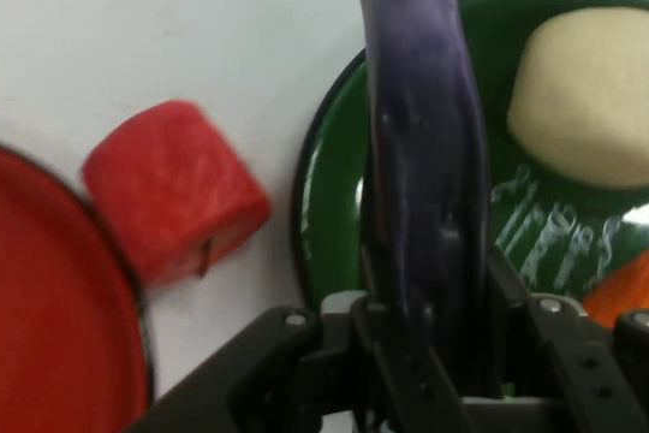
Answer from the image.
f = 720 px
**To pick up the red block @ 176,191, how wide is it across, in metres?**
Around 0.058 metres across.

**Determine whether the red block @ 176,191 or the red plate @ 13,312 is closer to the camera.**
The nearer one is the red block.

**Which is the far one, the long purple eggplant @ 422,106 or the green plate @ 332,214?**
My answer is the green plate.

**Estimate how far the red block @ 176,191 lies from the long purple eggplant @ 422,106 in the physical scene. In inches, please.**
roughly 5.7 inches

